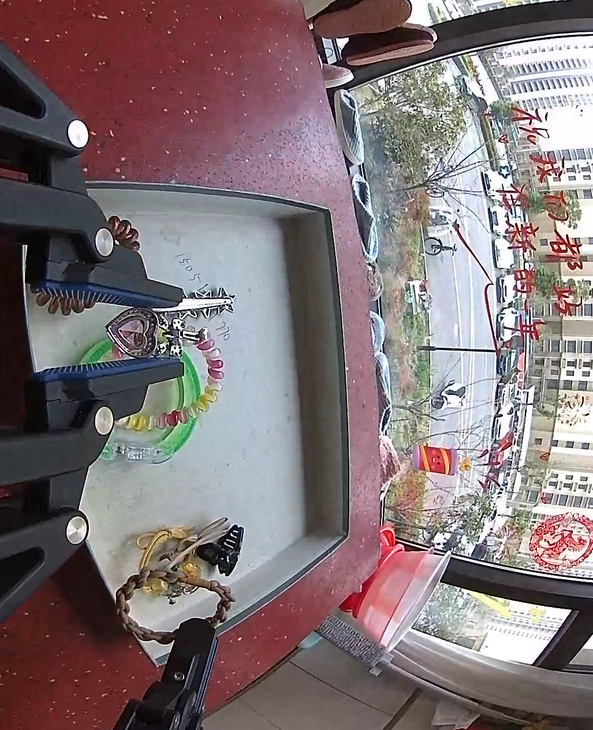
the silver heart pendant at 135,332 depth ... 12.0 cm
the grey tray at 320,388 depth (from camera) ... 29.0 cm
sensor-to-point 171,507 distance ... 20.9 cm
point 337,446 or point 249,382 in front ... Point 249,382
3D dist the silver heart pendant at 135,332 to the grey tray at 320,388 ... 18.9 cm
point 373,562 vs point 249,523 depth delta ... 19.4 cm
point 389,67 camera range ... 80.3 cm
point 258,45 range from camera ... 22.4 cm
